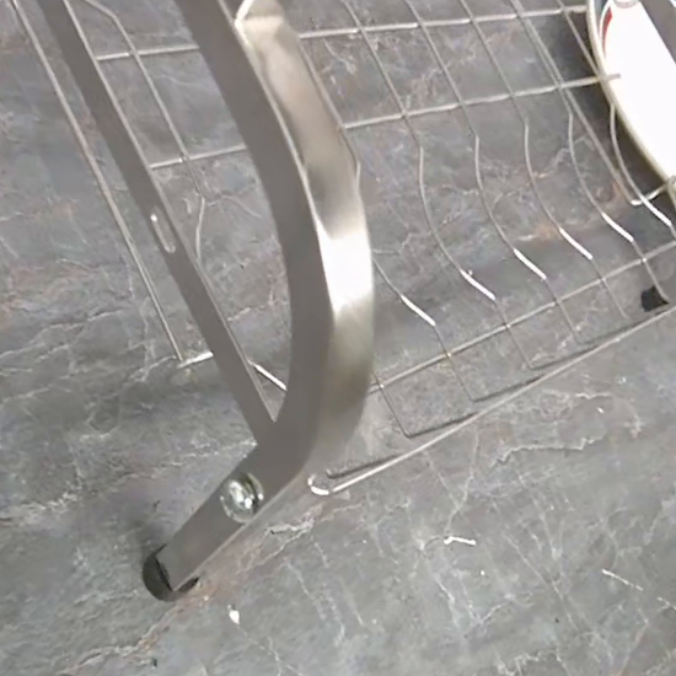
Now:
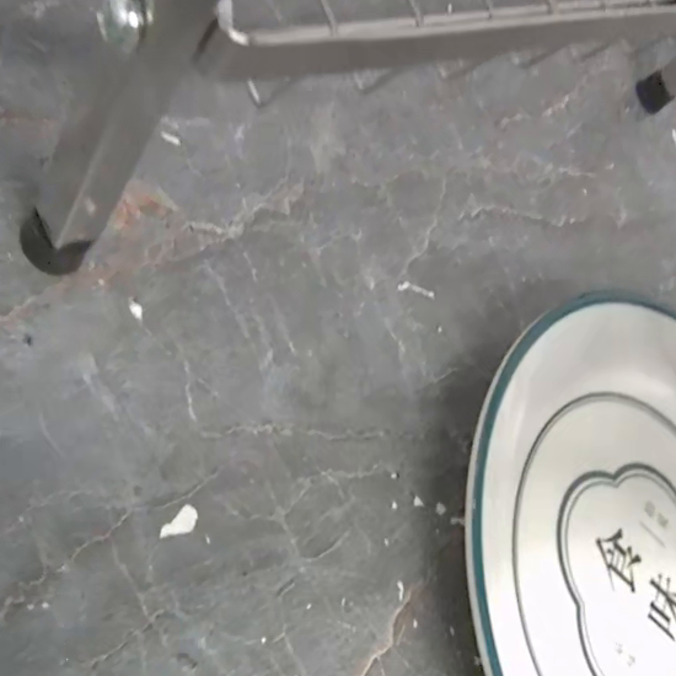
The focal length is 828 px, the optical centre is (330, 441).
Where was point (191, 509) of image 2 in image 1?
out of view
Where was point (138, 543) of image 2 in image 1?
out of view
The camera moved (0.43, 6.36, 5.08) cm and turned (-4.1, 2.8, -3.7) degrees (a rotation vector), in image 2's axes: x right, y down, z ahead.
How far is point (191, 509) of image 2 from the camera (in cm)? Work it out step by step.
Same point in image 1: out of view, so can't triangulate
Depth ≈ 21.4 cm
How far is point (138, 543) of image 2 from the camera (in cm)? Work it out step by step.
Same point in image 1: out of view, so can't triangulate
Depth ≈ 20.4 cm
